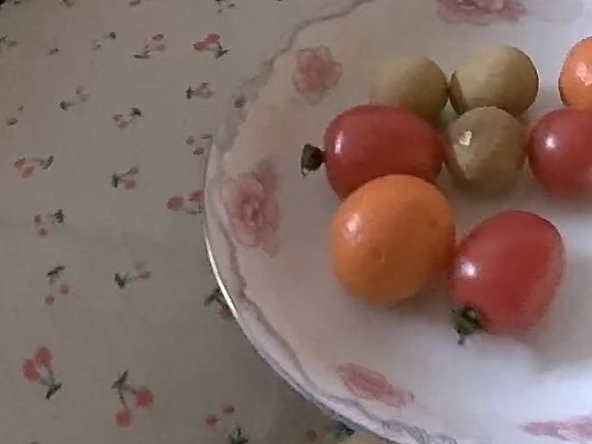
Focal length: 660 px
A lid slides in horizontally and hides the small round brown fruit near (483, 139) only after hiding the orange near (394, 231). From which side of the image does it enter: right or left? left
In the camera image, which one lacks the other on its right side: the orange near (394, 231) or the small round brown fruit near (483, 139)? the small round brown fruit
Working up from the photo's lower edge, would the small round brown fruit near (483, 139) be met later than the orange near (394, 231)? yes
If y counts upward from the bottom of the image, does min(y of the orange near (394, 231), y of the small round brown fruit near (483, 139)) equal the y of the orange near (394, 231)? yes
